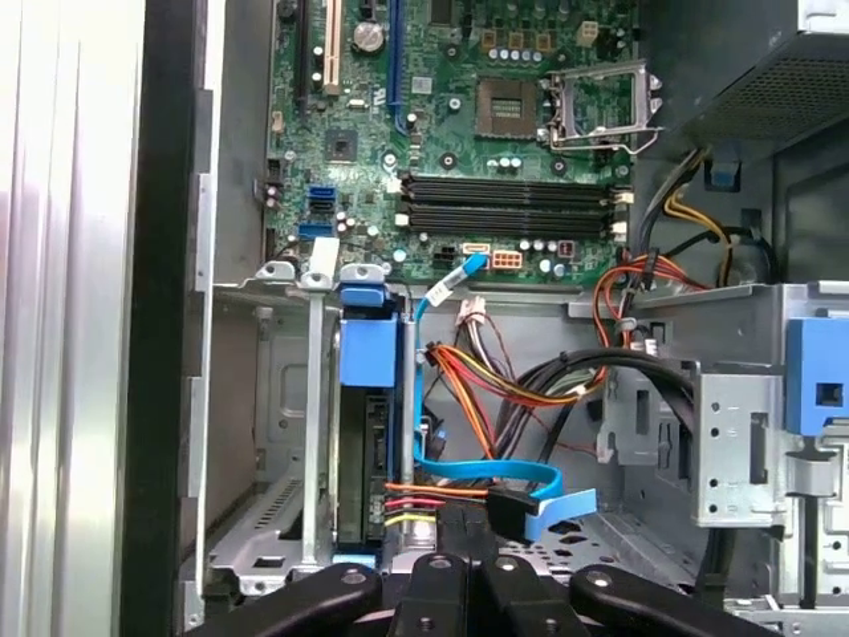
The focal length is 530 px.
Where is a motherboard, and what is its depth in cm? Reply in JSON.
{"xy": [443, 132], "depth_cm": 35.5}
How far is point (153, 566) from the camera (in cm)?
18.7
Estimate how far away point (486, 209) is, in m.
0.349
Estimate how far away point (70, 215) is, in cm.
36.0
